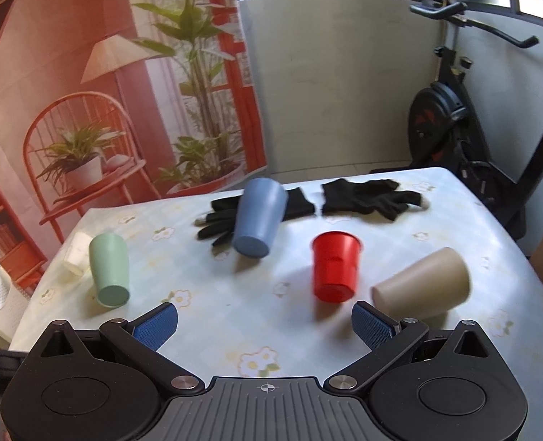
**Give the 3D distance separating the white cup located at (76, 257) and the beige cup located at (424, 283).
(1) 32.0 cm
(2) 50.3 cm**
2

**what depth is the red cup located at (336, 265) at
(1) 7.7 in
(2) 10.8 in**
2

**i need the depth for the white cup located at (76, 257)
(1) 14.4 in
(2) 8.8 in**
1

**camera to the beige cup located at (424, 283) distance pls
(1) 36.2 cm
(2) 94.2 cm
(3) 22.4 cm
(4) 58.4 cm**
3

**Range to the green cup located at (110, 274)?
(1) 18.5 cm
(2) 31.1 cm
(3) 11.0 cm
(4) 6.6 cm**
2

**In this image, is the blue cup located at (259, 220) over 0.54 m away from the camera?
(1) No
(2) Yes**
1

